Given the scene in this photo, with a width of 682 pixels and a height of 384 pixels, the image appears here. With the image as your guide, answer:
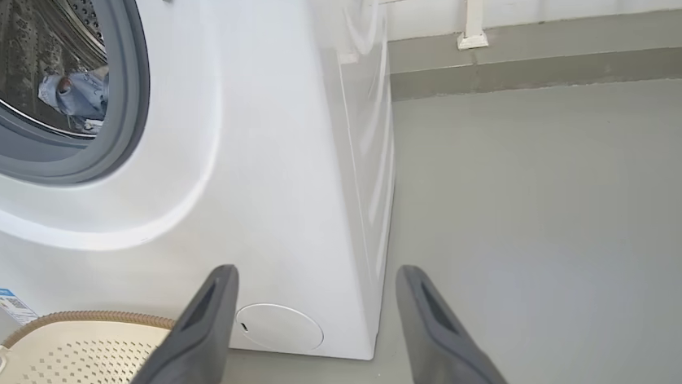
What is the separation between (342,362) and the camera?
1.531ft

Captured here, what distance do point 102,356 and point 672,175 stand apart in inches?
33.69

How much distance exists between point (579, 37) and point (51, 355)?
1.148 m

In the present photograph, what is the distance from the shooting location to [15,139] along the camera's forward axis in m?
0.381

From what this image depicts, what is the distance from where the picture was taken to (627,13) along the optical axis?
97.0cm

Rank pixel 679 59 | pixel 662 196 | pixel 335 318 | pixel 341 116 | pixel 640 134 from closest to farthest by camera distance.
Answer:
1. pixel 341 116
2. pixel 335 318
3. pixel 662 196
4. pixel 640 134
5. pixel 679 59

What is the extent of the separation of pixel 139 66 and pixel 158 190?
11.8cm

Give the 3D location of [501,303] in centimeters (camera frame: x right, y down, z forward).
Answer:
(19.7, 13.8, 50.3)

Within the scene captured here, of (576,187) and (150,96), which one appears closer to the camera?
(150,96)

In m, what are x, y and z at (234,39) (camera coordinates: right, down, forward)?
(-0.064, -0.091, 0.237)

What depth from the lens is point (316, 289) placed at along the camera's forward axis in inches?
14.71

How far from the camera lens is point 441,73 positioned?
0.921m

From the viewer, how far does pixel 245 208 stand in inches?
12.70

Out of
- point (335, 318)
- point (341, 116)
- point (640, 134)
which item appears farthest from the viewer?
point (640, 134)

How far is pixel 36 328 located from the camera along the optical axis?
426mm

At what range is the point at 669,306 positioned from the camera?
46.8 cm

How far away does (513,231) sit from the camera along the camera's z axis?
1.968ft

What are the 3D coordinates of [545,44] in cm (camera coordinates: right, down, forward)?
(45.1, -32.6, 93.6)

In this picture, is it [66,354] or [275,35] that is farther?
[66,354]

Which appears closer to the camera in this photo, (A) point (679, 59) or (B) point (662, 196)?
(B) point (662, 196)

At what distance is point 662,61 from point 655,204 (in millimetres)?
470

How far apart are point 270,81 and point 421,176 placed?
20.75 inches

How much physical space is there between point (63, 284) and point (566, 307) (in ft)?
2.001
